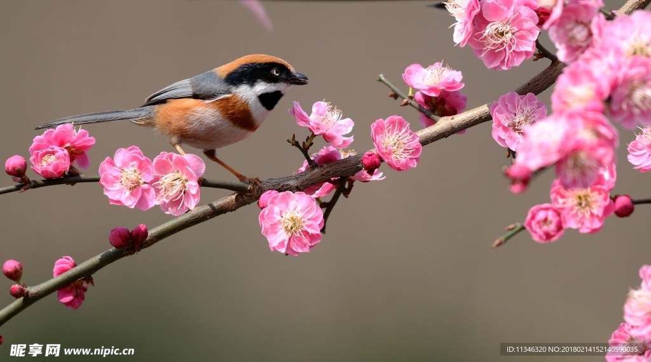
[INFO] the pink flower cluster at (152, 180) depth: 25.5 cm
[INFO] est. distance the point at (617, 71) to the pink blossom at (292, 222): 11.7 cm
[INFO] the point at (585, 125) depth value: 19.2 cm
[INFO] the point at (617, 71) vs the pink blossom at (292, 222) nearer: The point at (617, 71)
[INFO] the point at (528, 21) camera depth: 25.4 cm
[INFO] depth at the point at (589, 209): 22.4 cm
